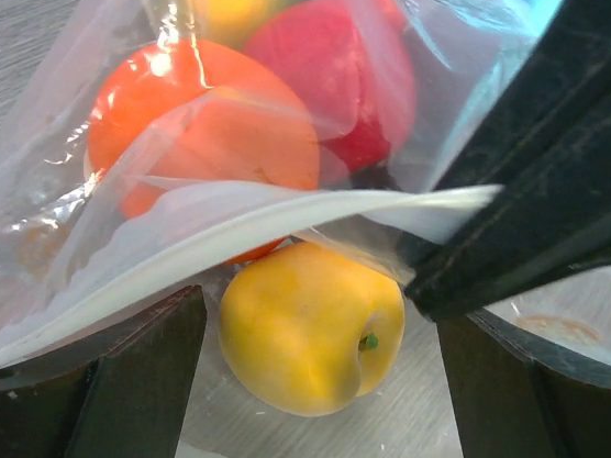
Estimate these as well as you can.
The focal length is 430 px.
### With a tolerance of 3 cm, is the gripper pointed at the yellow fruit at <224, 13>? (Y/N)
N.

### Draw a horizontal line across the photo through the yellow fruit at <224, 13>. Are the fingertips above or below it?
Below.

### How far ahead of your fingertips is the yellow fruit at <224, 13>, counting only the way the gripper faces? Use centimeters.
11.0 cm.

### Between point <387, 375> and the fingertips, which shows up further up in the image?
The fingertips.

